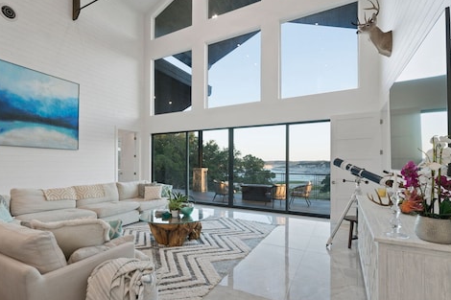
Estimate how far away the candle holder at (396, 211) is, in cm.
163.5
